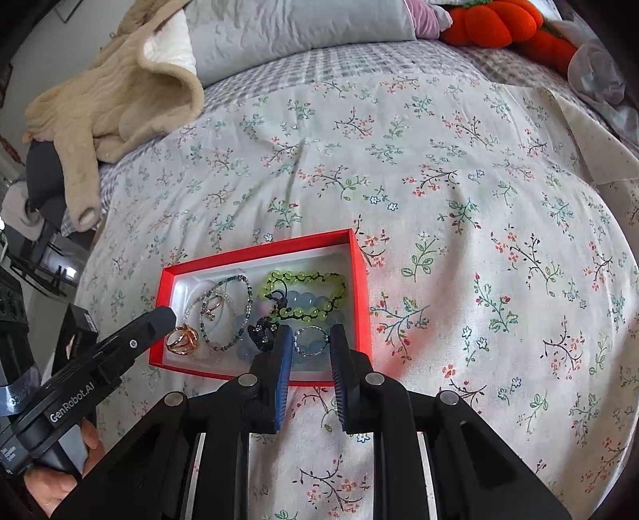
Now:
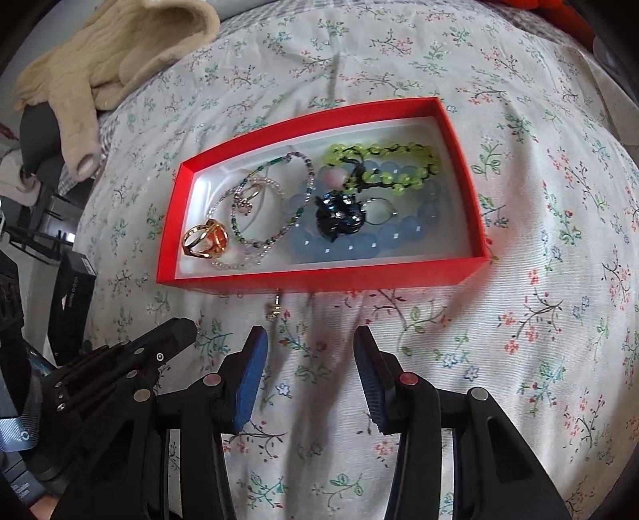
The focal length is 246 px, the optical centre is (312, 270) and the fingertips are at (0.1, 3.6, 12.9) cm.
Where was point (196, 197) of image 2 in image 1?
[176, 296]
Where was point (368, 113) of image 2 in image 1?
[296, 245]
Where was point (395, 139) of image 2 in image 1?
[317, 267]
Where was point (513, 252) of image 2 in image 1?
[428, 352]
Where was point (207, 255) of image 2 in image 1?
[183, 352]
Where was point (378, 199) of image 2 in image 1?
[293, 327]
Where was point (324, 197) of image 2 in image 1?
[254, 325]
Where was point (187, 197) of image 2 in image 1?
[169, 297]
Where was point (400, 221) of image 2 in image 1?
[310, 343]
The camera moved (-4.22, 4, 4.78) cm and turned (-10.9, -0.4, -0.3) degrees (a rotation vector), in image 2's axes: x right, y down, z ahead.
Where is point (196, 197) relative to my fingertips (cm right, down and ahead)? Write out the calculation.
Match in image 1: (176, 296)
Lens distortion: too large to triangulate
Depth by eye ≈ 16.2 cm
Right of the camera ≈ -8.6 cm
Down from the camera ≈ -5.4 cm
Offset = (right, down, depth) - fingertips = (-8.6, -5.4, 16.2) - (0.1, 3.6, 12.9) = (-8.7, -9.0, 3.3) cm
Is that point where the fingertips would close? no
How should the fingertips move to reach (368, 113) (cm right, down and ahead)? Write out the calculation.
Match in image 1: (296, 245)
Lens distortion: too large to triangulate
Depth by eye ≈ 11.7 cm
Right of the camera ≈ 3.2 cm
Down from the camera ≈ -9.0 cm
Offset = (right, down, depth) - fingertips = (3.2, -9.0, 11.7) - (0.1, 3.6, 12.9) = (3.1, -12.6, -1.2) cm
Is that point where the fingertips would close? no
